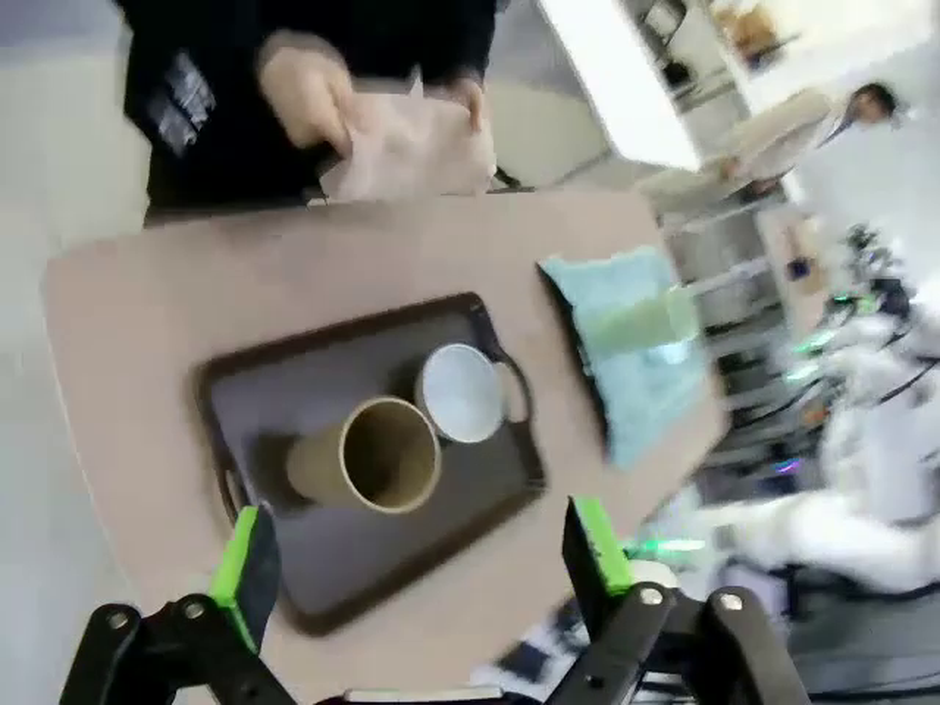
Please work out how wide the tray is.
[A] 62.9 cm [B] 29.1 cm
B
